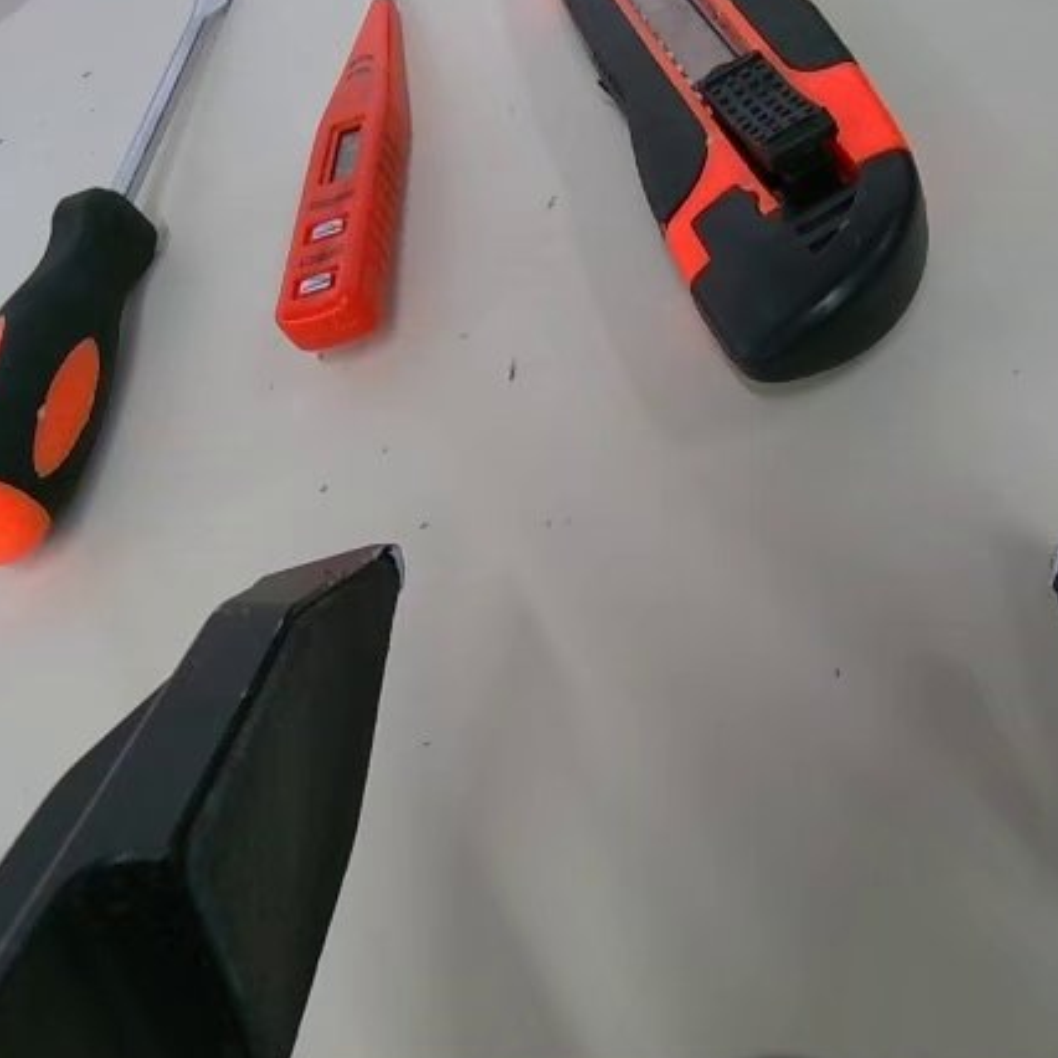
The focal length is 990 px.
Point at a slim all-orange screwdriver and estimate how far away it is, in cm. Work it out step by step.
Position in the image: (348, 212)
Edge pixels: (314, 149), (406, 170)
Apparent size = √((406 - 314)² + (170 - 149)²) = 94 px
Physical size ≈ 1.7 cm
Distance from the camera = focal length × physical size / apparent size = 990 × 1.7 / 94 = 17.9 cm
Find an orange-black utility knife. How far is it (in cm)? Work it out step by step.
Position in the image: (781, 180)
Edge pixels: (638, 170), (862, 74)
Apparent size = √((862 - 638)² + (170 - 74)²) = 244 px
Physical size ≈ 3.5 cm
Distance from the camera = focal length × physical size / apparent size = 990 × 3.5 / 244 = 14.2 cm
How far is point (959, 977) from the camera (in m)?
0.093
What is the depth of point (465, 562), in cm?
13.5
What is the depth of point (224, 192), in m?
0.201
